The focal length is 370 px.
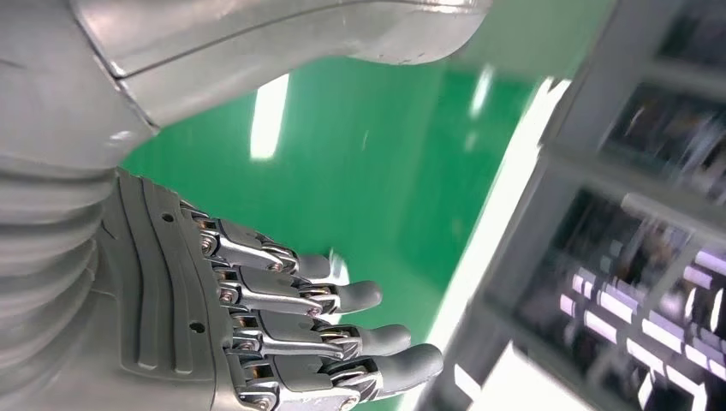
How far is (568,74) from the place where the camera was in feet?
1.99
